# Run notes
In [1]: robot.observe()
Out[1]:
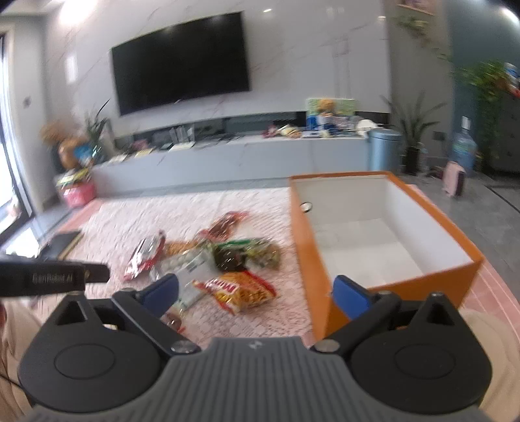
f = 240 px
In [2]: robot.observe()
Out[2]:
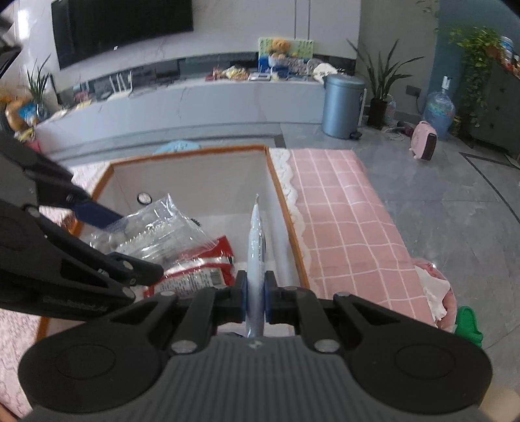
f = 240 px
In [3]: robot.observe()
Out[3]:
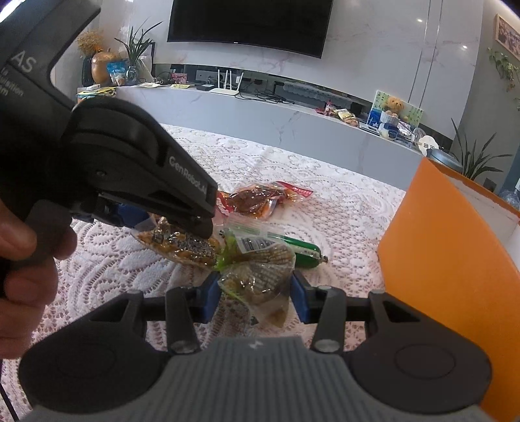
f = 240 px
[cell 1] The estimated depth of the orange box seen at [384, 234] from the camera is 48.5 cm.
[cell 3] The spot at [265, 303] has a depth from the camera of 11.9 cm.
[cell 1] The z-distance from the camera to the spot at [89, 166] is 198.8 cm.
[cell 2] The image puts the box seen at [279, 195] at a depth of 24.0 cm.
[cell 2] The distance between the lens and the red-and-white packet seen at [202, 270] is 27.1 cm.
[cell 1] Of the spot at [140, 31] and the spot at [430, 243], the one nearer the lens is the spot at [430, 243].
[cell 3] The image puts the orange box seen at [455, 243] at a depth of 12.0 cm.
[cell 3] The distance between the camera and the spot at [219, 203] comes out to 24.7 cm.
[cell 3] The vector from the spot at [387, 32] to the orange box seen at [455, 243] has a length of 184.0 cm.
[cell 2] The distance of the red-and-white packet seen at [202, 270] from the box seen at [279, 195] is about 12.2 cm.
